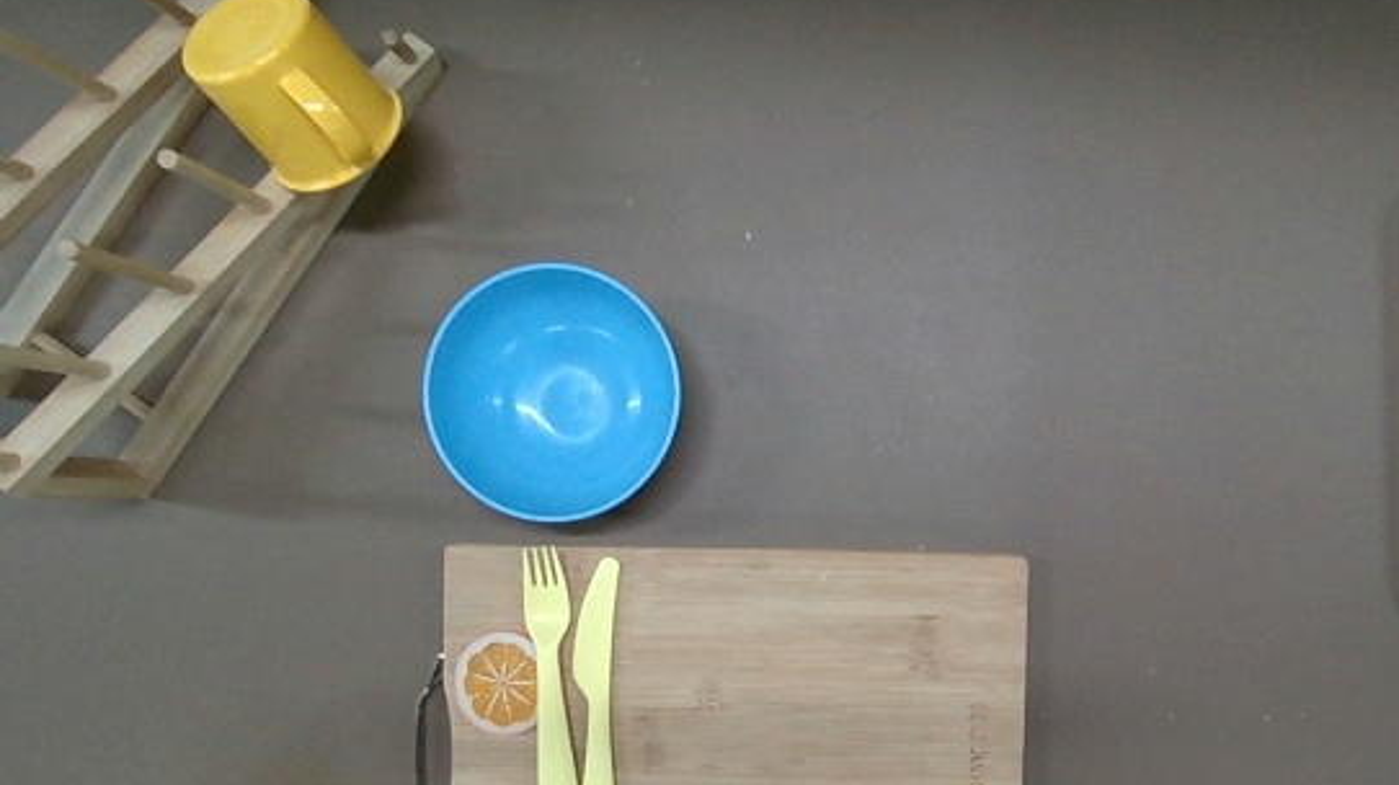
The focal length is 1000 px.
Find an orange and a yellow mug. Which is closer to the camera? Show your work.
Orange: pixel (496, 680), depth ≈ 56.1 cm
Yellow mug: pixel (267, 55), depth ≈ 45.2 cm
Depths: 45.2 < 56.1
Closer: yellow mug
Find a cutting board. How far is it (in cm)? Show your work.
Location: (822, 706)
Edges: (453, 750), (1021, 764)
Size in pixels = sqrt((1021 - 453)^2 + (764 - 750)^2) = 568 px
Physical size ≈ 32.1 cm
Depth = focal length * physical size / size in pixels = 1000 * 32.1 / 568 = 56.5 cm
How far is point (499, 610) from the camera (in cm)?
56.2
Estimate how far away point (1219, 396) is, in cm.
57.4
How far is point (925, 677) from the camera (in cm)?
56.4
